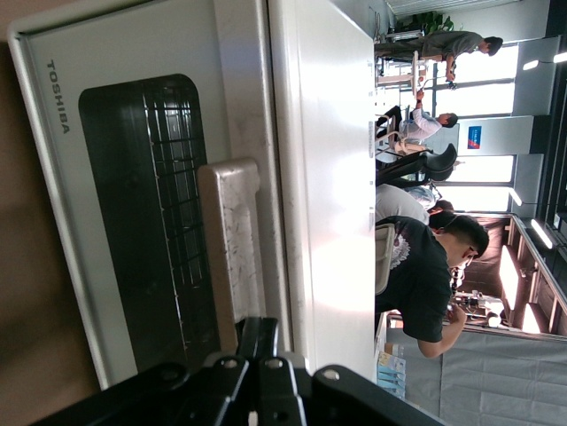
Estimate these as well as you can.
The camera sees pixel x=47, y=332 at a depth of 0.257 m.
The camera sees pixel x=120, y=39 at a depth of 0.176 m.
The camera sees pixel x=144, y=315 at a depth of 0.272 m.
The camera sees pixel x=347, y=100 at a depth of 0.226 m.
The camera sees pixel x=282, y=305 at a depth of 0.168 m.
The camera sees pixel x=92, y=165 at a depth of 0.229 m.
